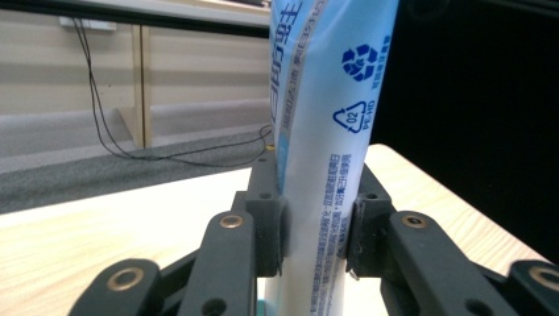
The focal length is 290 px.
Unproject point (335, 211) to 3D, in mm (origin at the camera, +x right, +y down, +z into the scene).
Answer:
(15, 14, 77)

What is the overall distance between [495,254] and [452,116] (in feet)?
2.71

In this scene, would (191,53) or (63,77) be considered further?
(191,53)

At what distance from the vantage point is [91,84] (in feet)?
3.79

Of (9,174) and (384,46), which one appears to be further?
(9,174)

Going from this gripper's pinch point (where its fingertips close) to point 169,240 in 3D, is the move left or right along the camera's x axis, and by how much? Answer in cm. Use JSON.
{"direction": "left", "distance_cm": 13.6}

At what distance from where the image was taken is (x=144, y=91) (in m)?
1.31

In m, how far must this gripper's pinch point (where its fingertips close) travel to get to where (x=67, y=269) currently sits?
0.29

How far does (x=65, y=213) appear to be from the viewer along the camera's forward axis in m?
0.32

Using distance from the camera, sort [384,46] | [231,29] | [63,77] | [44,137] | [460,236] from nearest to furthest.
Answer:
1. [384,46]
2. [460,236]
3. [231,29]
4. [63,77]
5. [44,137]

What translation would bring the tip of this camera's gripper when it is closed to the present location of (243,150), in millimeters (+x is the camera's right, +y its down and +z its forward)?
(-227, -52, 1593)

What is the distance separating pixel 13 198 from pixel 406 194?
1348 millimetres

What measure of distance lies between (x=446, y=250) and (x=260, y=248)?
4.6 cm

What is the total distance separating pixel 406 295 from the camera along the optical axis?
0.228ft

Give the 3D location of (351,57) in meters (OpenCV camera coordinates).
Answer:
(0.015, -0.022, 0.061)

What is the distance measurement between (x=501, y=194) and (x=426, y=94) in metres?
0.47

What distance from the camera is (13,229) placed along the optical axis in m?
0.29

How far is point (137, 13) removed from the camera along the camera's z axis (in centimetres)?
79.4

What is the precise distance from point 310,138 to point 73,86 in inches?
54.08

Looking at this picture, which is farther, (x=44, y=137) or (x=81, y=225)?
(x=44, y=137)

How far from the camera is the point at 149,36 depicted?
1.19m

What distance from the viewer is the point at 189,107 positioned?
1.81 meters

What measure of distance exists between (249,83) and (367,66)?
1654mm

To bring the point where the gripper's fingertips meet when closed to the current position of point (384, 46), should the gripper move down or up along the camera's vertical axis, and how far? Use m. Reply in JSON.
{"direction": "up", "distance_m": 0.032}

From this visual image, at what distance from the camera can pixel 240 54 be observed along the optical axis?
1.50 m

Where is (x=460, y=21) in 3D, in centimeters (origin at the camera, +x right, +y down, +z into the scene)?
(67.2, -50.8, 105.4)

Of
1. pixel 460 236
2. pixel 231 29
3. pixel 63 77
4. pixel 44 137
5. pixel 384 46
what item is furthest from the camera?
pixel 44 137
